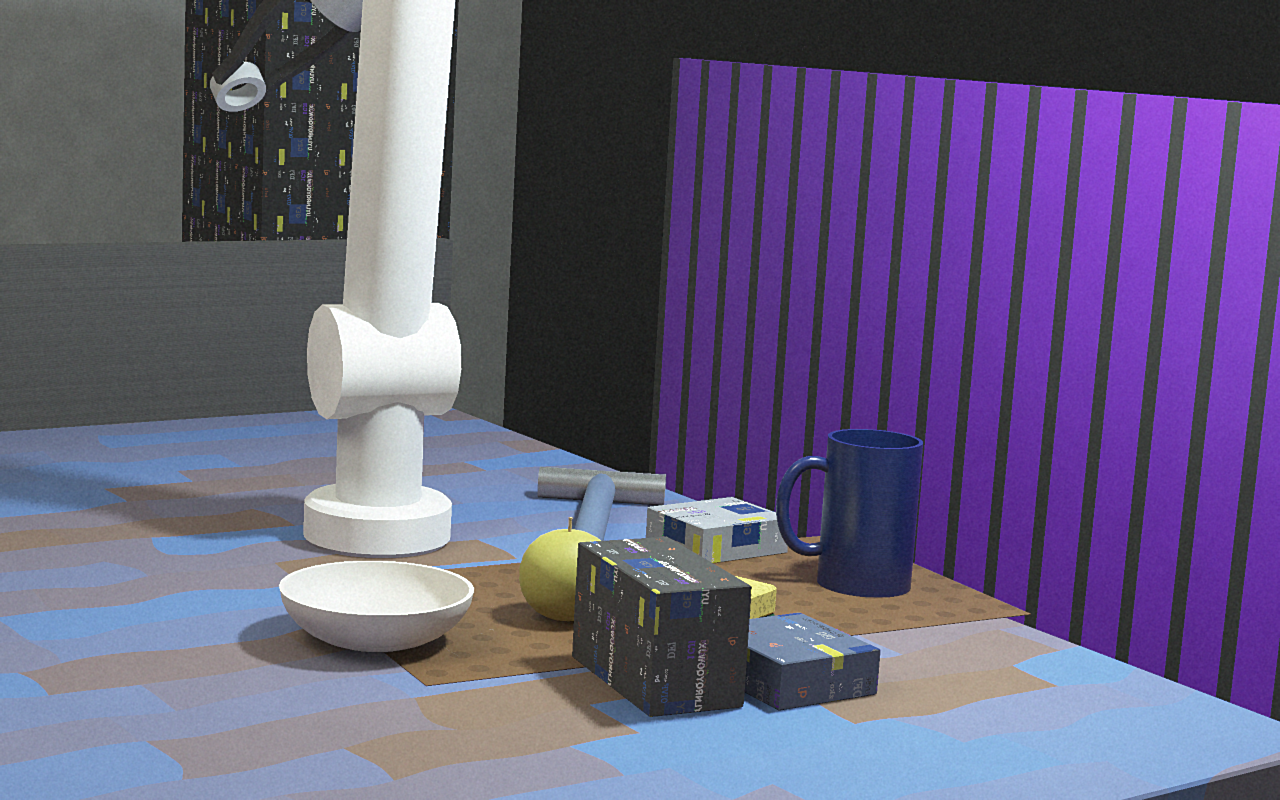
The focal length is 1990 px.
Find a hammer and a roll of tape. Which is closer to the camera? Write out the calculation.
Hammer: at (600, 492), depth ≈ 166.0 cm
Roll of tape: at (240, 95), depth ≈ 188.6 cm
Comparison: 166.0 < 188.6
Answer: hammer
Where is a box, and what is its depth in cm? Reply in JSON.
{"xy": [661, 625], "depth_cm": 119.2}
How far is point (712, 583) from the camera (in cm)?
121.2
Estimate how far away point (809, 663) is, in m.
1.23
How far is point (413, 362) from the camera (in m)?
1.51
